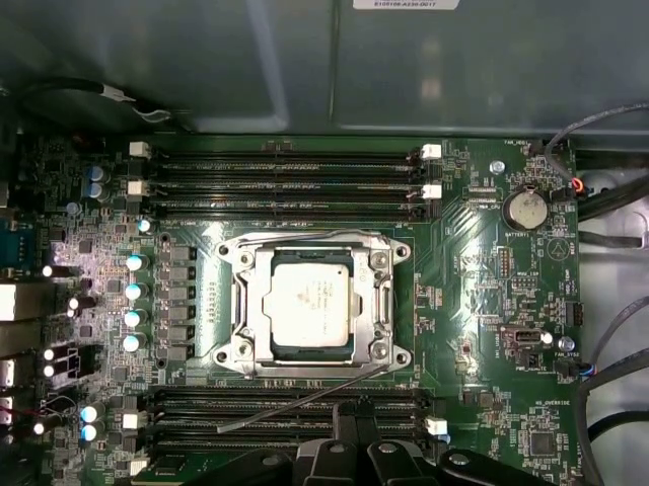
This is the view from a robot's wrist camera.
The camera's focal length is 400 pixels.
The cpu cover seen at <382, 294> appears at a camera distance of 21 centimetres.
The distance separating the round coin battery seen at <525, 209> and the green motherboard seen at <487, 335> is roughly 7 centimetres.
By my estimate, the round coin battery seen at <525, 209> is 21 centimetres from the camera.
The green motherboard seen at <487, 335> has a depth from the camera of 21 centimetres.
The camera is separated from the surface at <70, 193> by 22 centimetres.
A straight line from the cpu cover seen at <382, 294> to the surface at <31, 132> would be 20 centimetres long.
